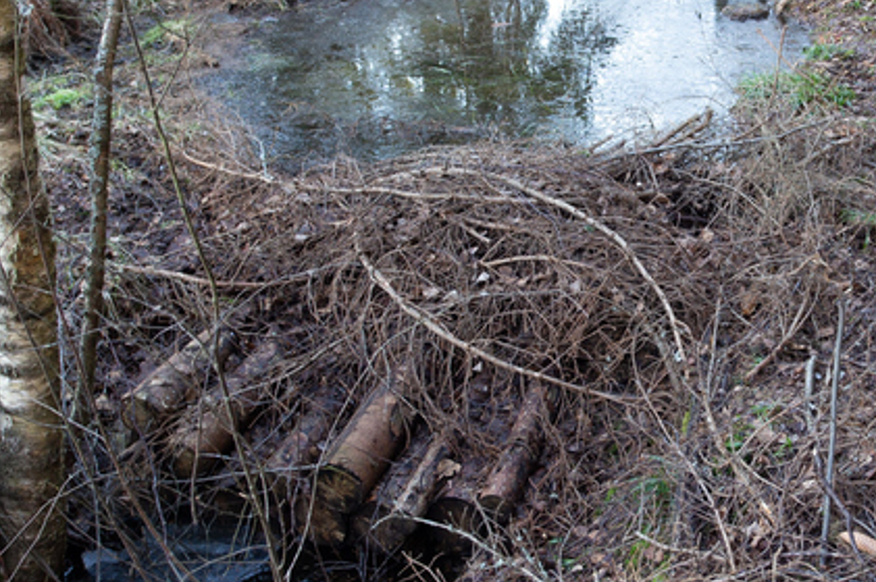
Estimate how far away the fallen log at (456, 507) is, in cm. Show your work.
Opposite edges: (459, 462), (450, 554)
True size: about 39.7 cm
Size in pixels = sqrt((459 - 450)^2 + (554 - 462)^2) = 92 px
Focal length: about 890 px
Distance = focal length * true size / size in pixels = 890 * 39.7 / 92 = 384.1 cm
